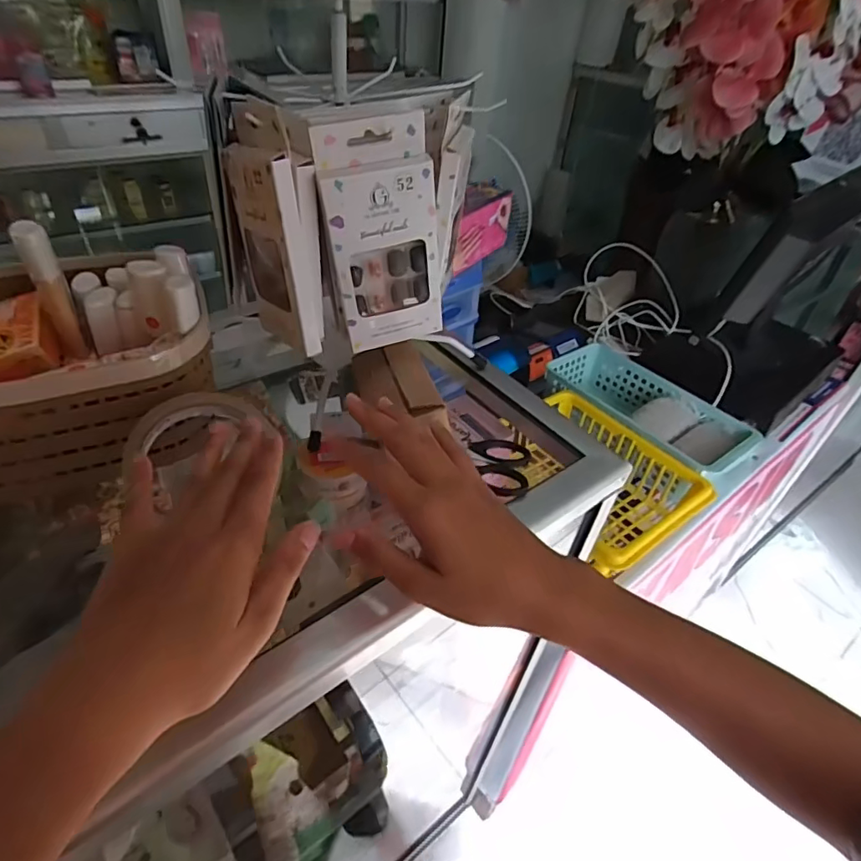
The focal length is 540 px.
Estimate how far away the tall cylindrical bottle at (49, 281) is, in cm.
37.2
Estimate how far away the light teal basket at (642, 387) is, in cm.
81.6
